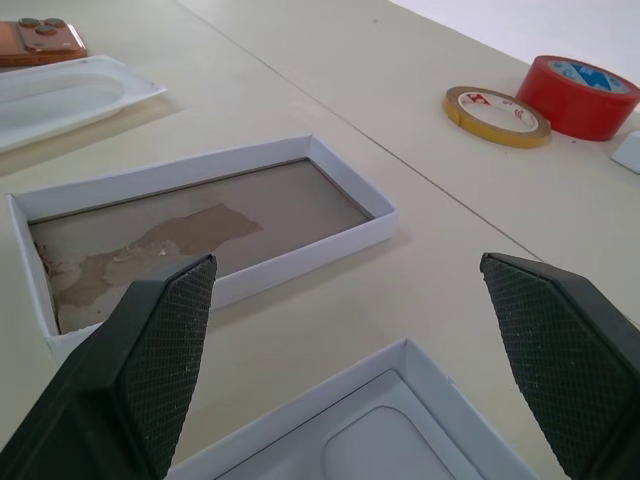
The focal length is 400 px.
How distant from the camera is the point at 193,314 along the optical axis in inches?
3.33

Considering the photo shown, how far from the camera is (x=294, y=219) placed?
0.784 feet

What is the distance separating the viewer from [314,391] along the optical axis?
0.459ft

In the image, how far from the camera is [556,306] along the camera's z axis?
7.2 centimetres

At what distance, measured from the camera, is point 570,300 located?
0.228ft

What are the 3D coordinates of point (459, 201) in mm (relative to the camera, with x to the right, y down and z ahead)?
(102, -27, 280)

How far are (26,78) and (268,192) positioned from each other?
0.219m

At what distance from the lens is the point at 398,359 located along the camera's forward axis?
0.169 meters

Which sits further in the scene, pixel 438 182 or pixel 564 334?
pixel 438 182

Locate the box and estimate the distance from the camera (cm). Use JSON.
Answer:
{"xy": [201, 229], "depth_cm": 22.1}

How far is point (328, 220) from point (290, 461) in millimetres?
138

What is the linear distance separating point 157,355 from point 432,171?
0.273 meters

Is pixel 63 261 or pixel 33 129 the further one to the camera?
pixel 33 129

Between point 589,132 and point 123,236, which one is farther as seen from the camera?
point 589,132

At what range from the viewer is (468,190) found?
11.45 inches

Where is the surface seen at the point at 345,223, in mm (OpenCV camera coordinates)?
(18, -10, 243)

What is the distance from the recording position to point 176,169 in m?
0.237

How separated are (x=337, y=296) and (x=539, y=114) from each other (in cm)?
34.2
